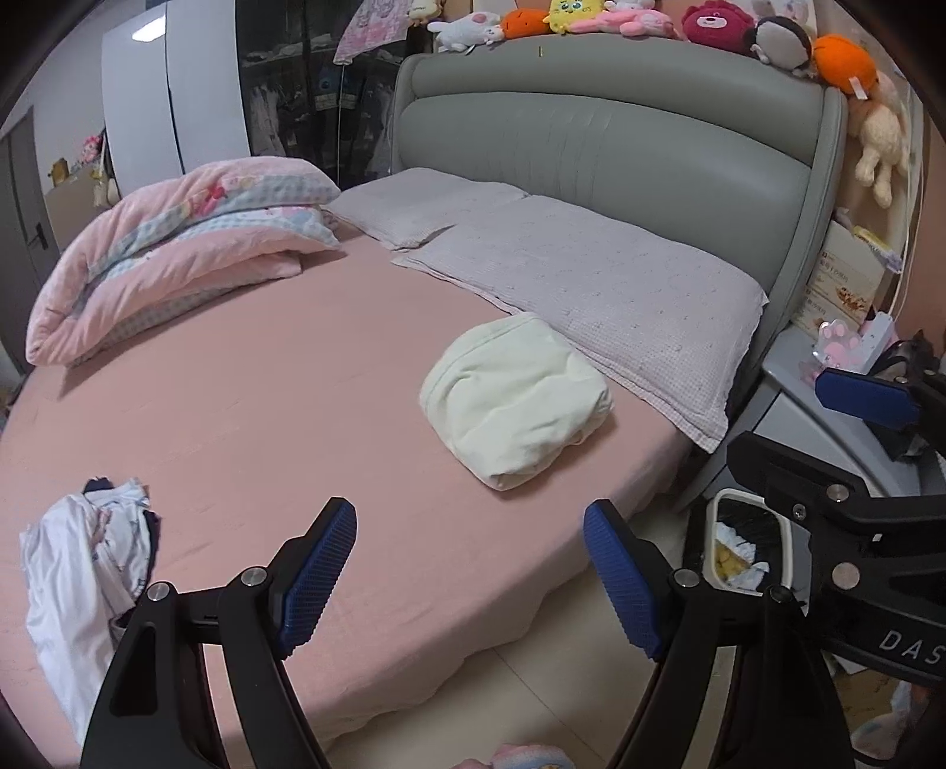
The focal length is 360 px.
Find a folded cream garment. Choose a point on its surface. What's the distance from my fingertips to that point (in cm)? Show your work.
Where the fingertips would meet: pixel (471, 487), depth ≈ 13.1 cm
Folded cream garment: pixel (515, 403), depth ≈ 35.9 cm
Forward = object depth − fingertip depth = 35.9 − 13.1 = 22.8 cm
Right of the fingertips ≈ 4.4 cm
Down from the fingertips ≈ -2.6 cm
Straight-line distance = √(forward² + right² + down²) = √(22.8² + 4.4² + (-2.6)²) = 23.4 cm
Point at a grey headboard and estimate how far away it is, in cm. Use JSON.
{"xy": [621, 148], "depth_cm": 65.9}
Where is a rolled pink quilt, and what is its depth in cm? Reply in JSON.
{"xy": [178, 261], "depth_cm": 54.6}
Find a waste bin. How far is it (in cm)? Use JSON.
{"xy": [742, 545], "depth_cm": 47.4}
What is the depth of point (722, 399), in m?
0.40
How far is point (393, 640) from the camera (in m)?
0.25
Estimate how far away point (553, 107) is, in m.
0.75
